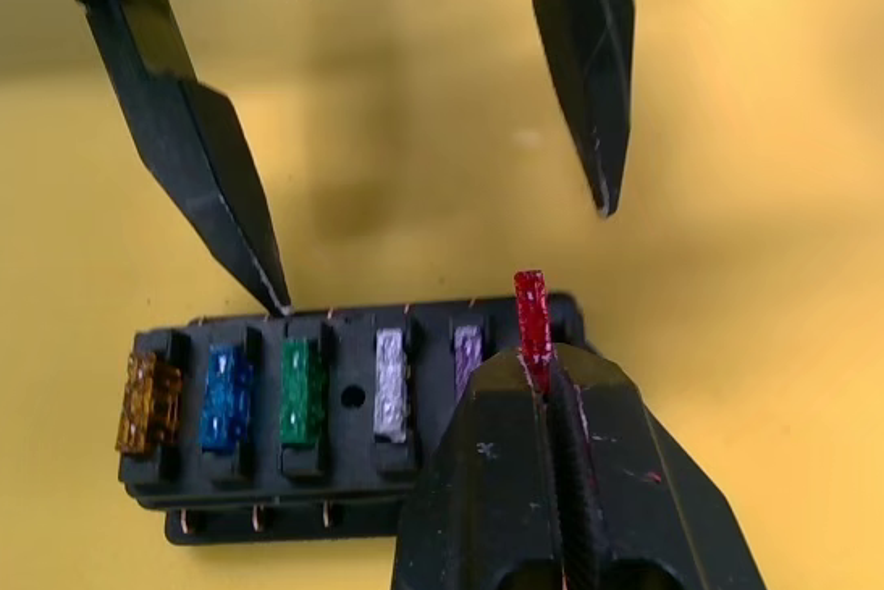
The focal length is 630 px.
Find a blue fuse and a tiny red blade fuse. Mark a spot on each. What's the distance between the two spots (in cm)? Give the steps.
Blue fuse: pixel (230, 374), depth: about 11.7 cm
Tiny red blade fuse: pixel (532, 298), depth: about 10.5 cm
Offset across the image: about 5.7 cm
Depth offset = 11.7 - 10.5 = 1.2 cm
Straight-line distance = sqrt(offset across the image^2 + depth offset^2) = sqrt(5.7^2 + 1.2^2) = 5.8 cm
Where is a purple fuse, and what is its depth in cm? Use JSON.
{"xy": [467, 337], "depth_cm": 11.6}
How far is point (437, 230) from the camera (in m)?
0.161
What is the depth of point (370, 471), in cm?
11.6
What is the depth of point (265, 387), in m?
0.122
